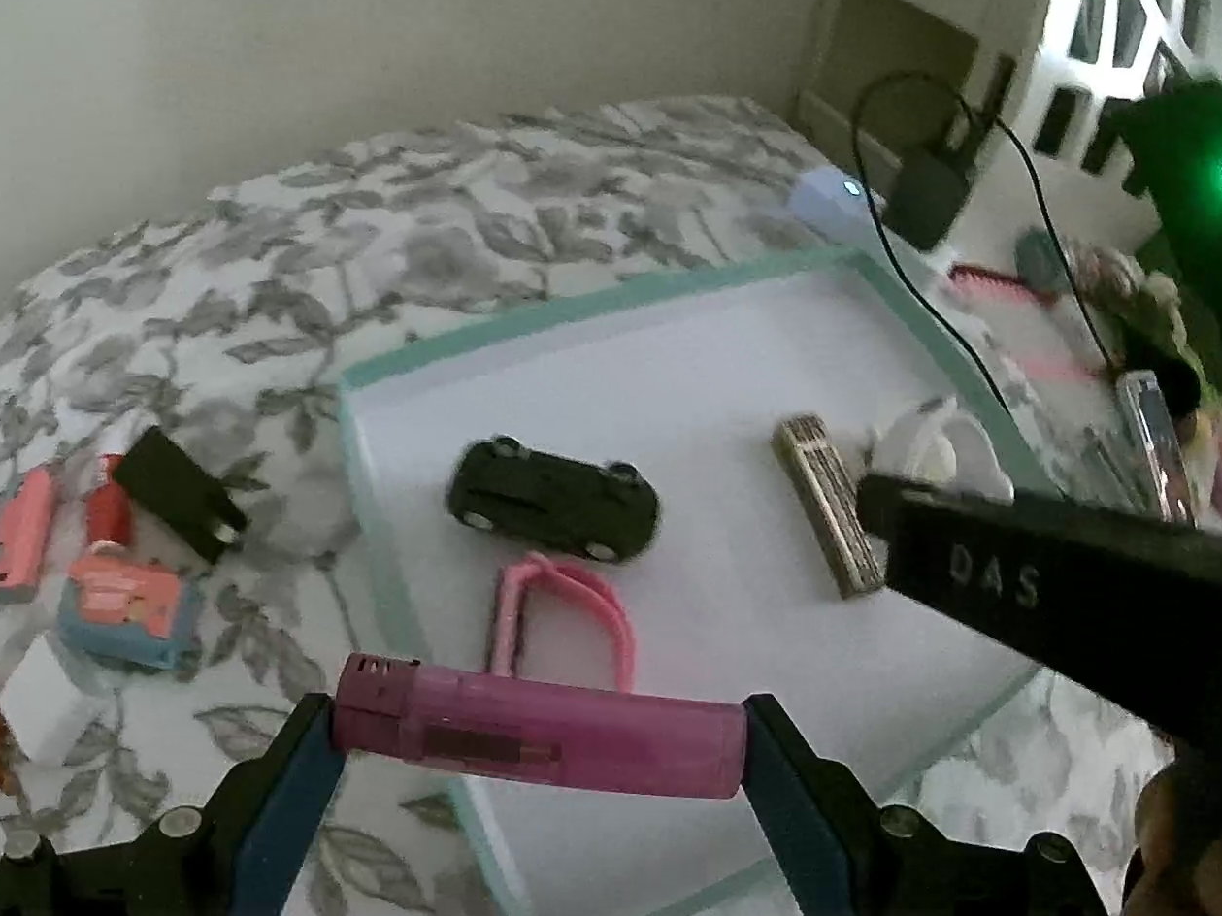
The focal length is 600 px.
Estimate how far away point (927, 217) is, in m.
0.258
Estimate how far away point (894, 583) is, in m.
0.096
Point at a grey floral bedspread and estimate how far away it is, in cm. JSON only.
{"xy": [441, 218], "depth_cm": 32.0}
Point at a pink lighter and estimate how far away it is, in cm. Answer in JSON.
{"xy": [538, 737], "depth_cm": 10.4}
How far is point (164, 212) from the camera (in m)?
0.358
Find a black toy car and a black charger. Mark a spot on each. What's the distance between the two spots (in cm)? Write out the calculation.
Black toy car: pixel (552, 500), depth: about 20.4 cm
Black charger: pixel (179, 495), depth: about 20.0 cm
Gap in the image plane: about 14.3 cm
Depth gap = 20.4 - 20.0 = 0.4 cm
Straight-line distance = sqrt(gap in the image plane^2 + depth gap^2) = sqrt(14.3^2 + 0.4^2) = 14.3 cm
